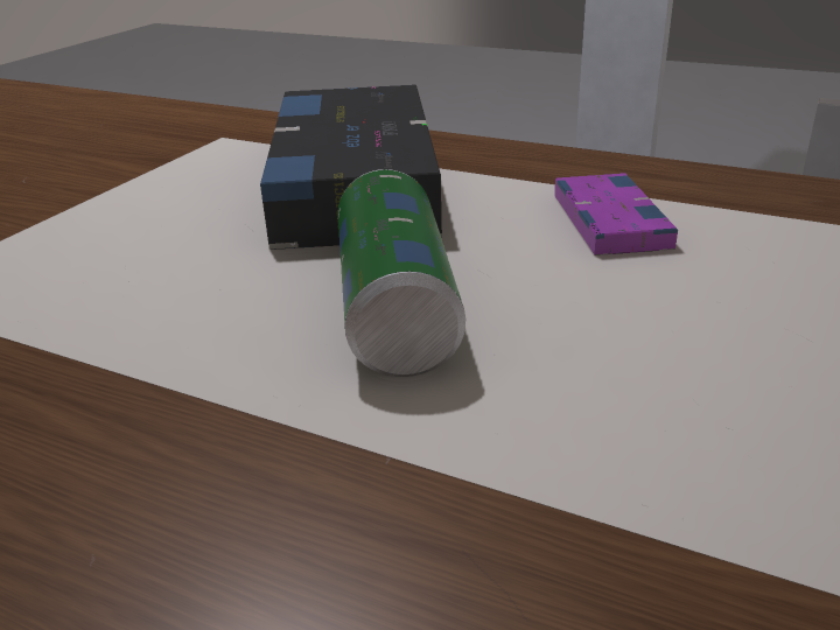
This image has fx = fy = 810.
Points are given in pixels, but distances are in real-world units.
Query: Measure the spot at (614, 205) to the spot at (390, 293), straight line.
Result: 0.210m
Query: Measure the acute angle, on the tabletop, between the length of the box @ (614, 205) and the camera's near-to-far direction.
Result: 5°
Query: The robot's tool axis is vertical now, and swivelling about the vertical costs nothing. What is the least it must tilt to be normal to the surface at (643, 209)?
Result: 0°
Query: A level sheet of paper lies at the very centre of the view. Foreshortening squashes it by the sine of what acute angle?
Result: 30°
